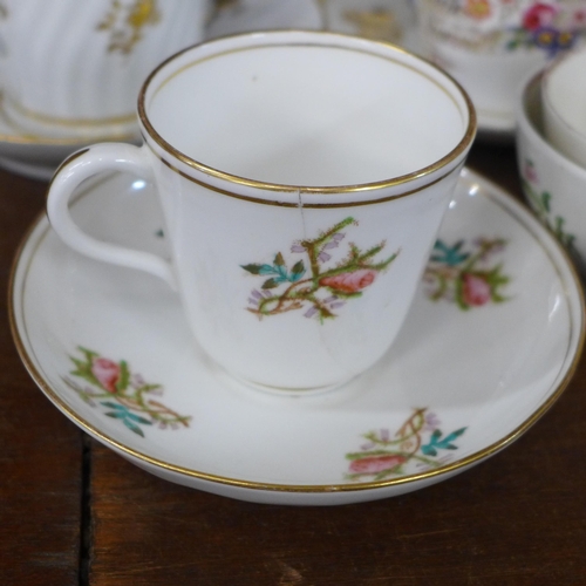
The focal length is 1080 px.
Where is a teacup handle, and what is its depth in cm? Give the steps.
Location: (73, 181)
Endpoints: (77, 151), (175, 290)
Apparent span = sqrt((175 - 77)**2 + (290 - 151)**2) = 170 px
Actual span ~ 4.0 cm
Distance from the camera = focal length * actual span / apparent span = 1080 * 4.0 / 170 = 25.4 cm
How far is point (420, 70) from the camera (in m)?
0.281
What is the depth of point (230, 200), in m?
0.235
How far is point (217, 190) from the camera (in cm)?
23.4
